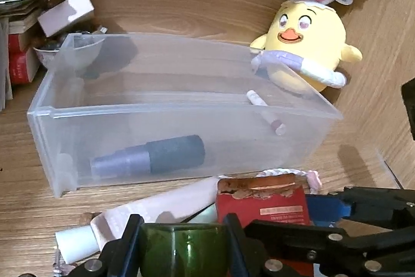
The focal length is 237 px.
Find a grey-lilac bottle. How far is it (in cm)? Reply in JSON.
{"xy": [150, 157], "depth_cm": 16.6}
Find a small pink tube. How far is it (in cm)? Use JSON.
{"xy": [263, 109], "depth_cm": 15.8}
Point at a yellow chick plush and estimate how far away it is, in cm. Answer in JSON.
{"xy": [303, 44], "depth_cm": 30.1}
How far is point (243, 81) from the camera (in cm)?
32.1
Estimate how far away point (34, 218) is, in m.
0.14
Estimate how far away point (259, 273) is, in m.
0.07
